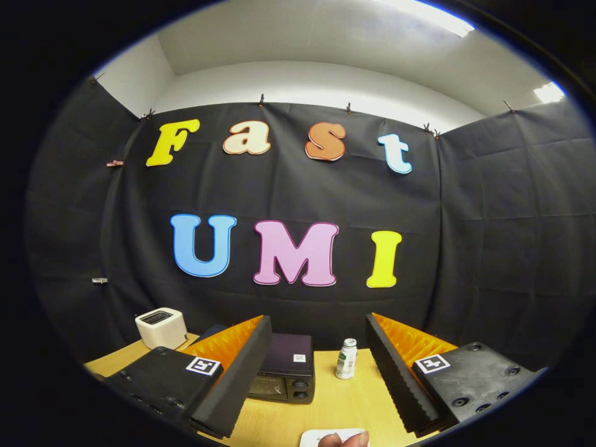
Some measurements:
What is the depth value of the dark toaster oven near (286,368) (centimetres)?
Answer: approximately 33.8 cm
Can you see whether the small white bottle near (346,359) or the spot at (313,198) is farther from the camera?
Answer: the spot at (313,198)
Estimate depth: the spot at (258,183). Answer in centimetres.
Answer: approximately 82.8 cm
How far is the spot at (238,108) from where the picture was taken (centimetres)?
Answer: approximately 85.2 cm
